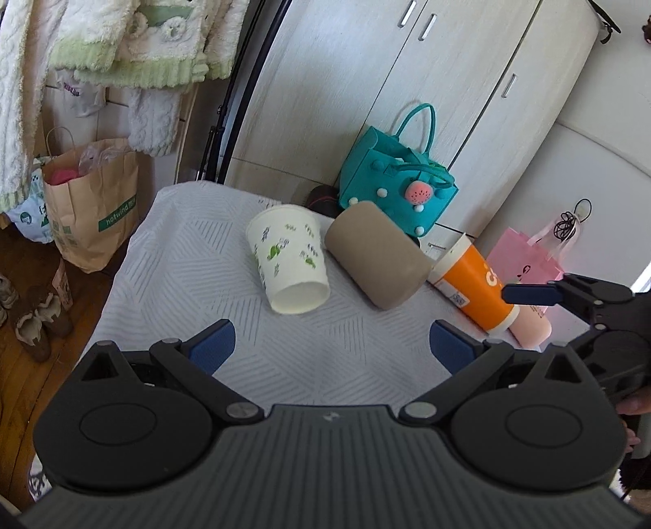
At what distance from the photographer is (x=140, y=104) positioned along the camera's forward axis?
0.63 meters

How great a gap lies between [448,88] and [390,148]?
272 millimetres

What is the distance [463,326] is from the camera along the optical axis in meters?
0.36

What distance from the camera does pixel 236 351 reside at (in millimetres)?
211

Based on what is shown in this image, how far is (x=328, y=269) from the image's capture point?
0.33m

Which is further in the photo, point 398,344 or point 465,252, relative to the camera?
point 465,252

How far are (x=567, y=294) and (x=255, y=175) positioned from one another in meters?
0.85

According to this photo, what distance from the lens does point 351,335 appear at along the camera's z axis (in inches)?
10.69

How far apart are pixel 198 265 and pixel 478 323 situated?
0.35 metres

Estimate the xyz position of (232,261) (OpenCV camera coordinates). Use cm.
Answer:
(-9.1, 1.0, 27.7)

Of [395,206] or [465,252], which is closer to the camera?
[465,252]

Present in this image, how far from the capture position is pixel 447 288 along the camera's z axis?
369 millimetres

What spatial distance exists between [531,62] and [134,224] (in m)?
1.44

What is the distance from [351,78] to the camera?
73.0 cm

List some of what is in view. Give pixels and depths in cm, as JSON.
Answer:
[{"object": "pink bag", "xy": [525, 261], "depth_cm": 85.9}, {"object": "white patterned cloth", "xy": [171, 285], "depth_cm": 22.5}, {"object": "beige cup", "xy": [376, 254], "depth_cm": 29.7}, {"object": "brown paper bag", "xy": [92, 204], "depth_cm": 61.8}, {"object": "pink cup", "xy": [531, 326], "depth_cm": 36.8}, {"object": "teal felt handbag", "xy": [399, 183], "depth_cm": 74.2}]

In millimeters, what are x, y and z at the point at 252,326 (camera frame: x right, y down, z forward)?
(-61, 61, 235)

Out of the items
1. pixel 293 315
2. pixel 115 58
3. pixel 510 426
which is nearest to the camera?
pixel 510 426

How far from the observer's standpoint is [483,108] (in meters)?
0.82
